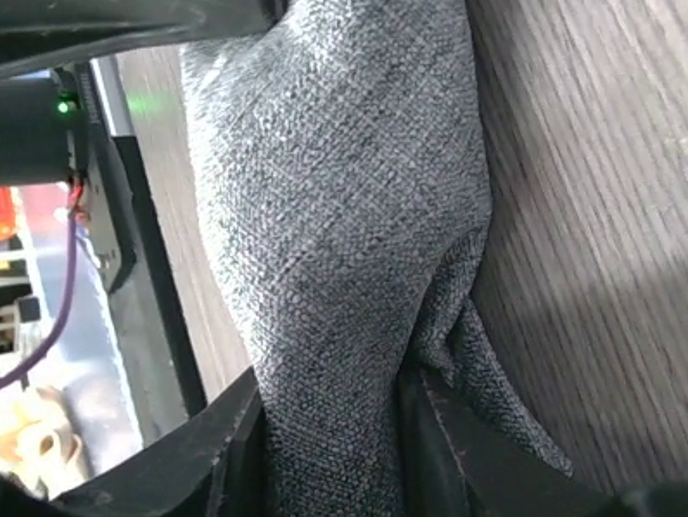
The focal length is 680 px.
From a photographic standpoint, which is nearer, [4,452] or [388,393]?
[388,393]

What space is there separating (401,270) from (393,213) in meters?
0.011

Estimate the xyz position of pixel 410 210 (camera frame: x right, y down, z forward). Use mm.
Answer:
(11, -8, 116)

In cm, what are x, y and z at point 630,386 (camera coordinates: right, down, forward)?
(4.6, 2.1, 10.7)

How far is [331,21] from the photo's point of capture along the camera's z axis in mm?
113

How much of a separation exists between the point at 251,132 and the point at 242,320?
32mm

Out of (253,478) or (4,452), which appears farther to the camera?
(4,452)

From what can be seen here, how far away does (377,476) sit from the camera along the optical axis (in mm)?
119

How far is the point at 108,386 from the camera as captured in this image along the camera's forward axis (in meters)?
0.525

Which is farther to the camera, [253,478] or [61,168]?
[61,168]

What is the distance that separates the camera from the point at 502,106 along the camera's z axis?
0.405 feet

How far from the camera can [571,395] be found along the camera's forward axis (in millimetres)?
118

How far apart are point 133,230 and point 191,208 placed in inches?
3.98

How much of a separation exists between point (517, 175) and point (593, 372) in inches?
1.47

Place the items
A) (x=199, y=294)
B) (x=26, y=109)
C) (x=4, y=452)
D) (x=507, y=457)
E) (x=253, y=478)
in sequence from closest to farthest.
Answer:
(x=507, y=457) < (x=253, y=478) < (x=199, y=294) < (x=26, y=109) < (x=4, y=452)

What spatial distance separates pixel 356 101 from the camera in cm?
11.3

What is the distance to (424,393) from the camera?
11.9 cm

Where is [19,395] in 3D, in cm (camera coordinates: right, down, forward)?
(-37.2, 15.7, 77.5)

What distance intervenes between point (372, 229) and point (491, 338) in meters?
0.038

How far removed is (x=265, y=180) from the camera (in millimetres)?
117

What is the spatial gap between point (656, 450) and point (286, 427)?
0.198ft

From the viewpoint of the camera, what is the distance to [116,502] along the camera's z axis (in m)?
0.068

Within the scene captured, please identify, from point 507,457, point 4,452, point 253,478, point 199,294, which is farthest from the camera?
point 4,452
